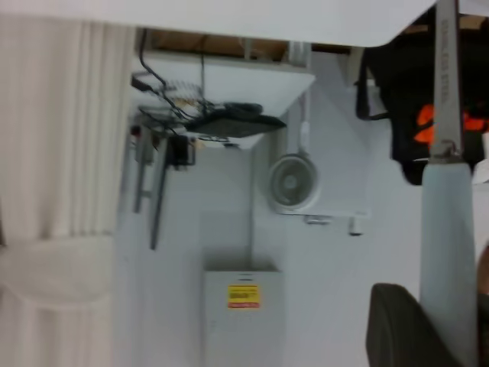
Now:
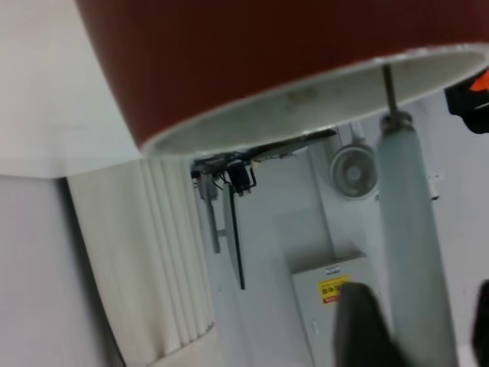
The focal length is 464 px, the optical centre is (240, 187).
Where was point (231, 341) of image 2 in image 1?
[125, 324]
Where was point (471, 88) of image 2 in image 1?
[416, 137]
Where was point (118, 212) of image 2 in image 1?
[41, 67]
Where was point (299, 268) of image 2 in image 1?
[213, 267]
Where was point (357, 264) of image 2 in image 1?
[271, 278]
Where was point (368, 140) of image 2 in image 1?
[312, 158]
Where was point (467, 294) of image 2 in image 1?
[362, 332]
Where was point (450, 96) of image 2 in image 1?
[396, 137]
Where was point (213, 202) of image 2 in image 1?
[146, 166]
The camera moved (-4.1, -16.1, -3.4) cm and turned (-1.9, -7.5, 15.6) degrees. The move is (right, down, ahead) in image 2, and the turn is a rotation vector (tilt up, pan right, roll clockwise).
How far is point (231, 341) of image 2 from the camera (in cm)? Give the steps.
Match in image 1: (125, 324)
Lens distortion: small
Without the rotation = (125, 324) rotated by (1.9, 7.5, -15.6) degrees = (225, 322)
Disparity in y = 322 - 341 = -19 px
Pixels from centre = 322 - 187 = 135 px
Depth = (focal length × move down - pixels from centre × move ahead) / disparity = (464 × (-16.1) - 135 × (-3.4)) / (-19) = (-7470.4 - (-459)) / (-19) = -7011.4 / (-19) = 369.0 cm
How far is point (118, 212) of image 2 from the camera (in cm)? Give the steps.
Match in image 1: (41, 67)
Lens distortion: small
Without the rotation = (41, 67) rotated by (1.9, 7.5, -15.6) degrees = (82, 105)
Disparity in y = 105 - 212 = -107 px
Pixels from centre = 105 - 187 = -82 px
Depth = (focal length × move down - pixels from centre × move ahead) / disparity = (464 × (-16.1) - (-82) × (-3.4)) / (-107) = (-7470.4 - 278.8) / (-107) = -7749.2 / (-107) = 72.4 cm
